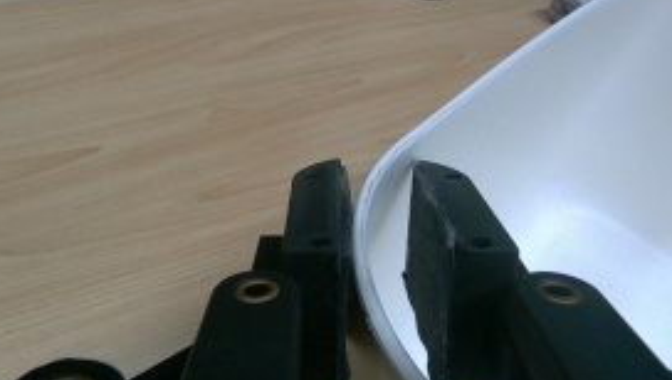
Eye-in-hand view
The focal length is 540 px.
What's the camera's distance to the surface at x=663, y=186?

about 26.6cm

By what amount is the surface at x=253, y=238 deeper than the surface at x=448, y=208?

about 17.7cm

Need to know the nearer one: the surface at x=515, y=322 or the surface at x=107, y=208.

the surface at x=515, y=322

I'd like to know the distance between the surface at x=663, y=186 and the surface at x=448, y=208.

about 23.0cm

